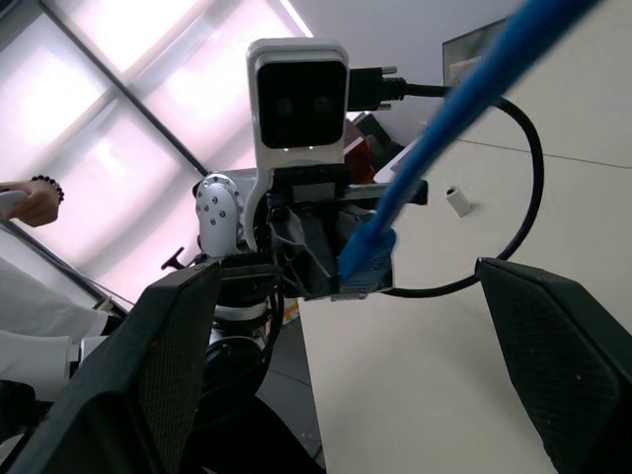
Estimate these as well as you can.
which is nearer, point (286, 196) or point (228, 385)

Point (286, 196).

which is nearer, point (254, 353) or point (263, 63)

Point (263, 63).

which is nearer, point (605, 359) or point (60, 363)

Point (605, 359).

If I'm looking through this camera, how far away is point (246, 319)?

31.8 centimeters.

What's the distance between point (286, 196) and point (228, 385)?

20.2 centimeters.

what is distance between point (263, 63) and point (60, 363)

29.9 centimeters.

